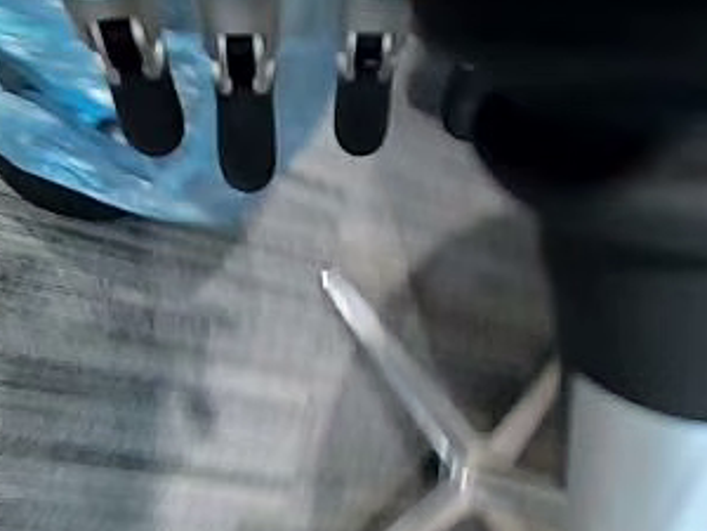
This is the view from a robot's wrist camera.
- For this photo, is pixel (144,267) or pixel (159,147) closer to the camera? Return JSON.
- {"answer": "pixel (159,147)"}
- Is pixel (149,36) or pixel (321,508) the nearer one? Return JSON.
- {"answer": "pixel (149,36)"}
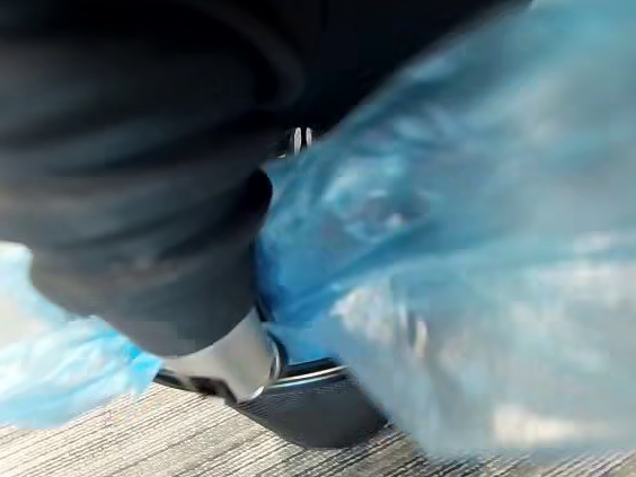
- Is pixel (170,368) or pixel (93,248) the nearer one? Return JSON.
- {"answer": "pixel (93,248)"}
